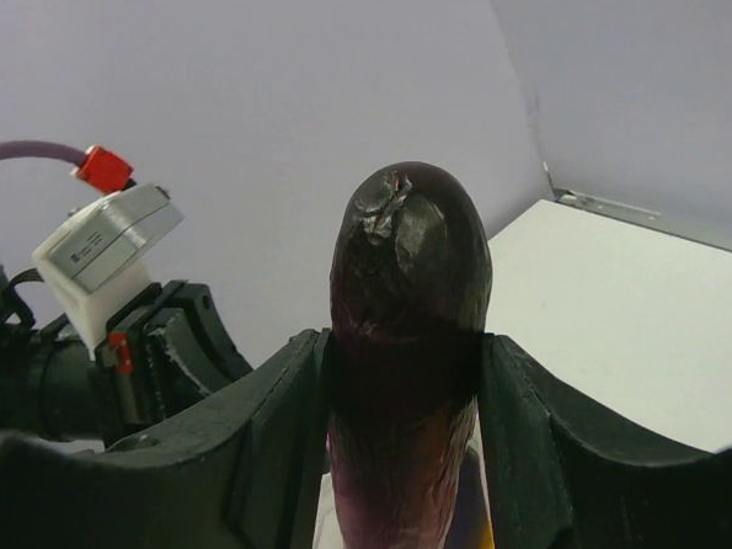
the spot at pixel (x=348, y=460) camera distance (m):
0.141
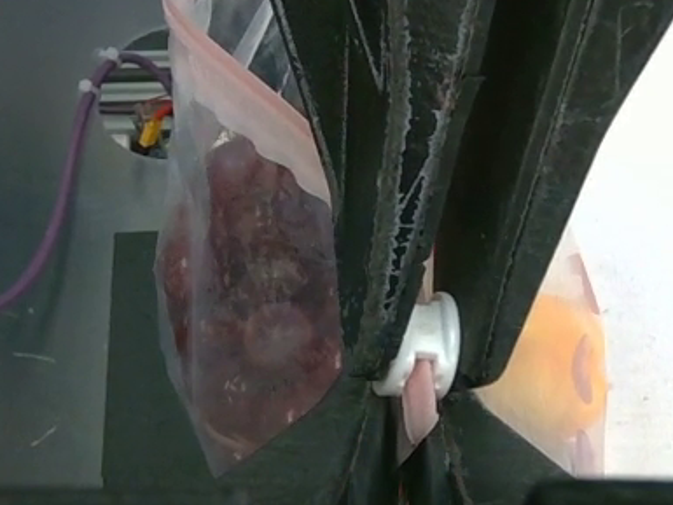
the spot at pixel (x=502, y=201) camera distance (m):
0.091
